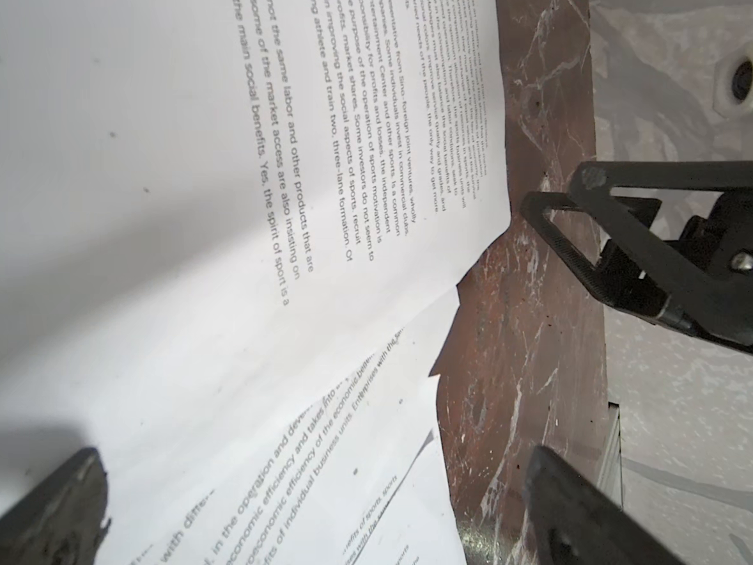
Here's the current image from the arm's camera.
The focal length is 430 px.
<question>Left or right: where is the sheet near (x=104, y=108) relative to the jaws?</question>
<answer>left</answer>
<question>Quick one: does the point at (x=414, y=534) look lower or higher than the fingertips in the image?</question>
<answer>lower</answer>
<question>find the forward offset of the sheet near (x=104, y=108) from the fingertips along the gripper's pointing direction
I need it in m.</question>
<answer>~0.036 m</answer>
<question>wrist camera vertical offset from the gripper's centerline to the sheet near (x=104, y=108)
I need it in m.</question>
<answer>up: 0.066 m</answer>
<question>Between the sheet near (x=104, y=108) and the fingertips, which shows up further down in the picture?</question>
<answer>the fingertips</answer>
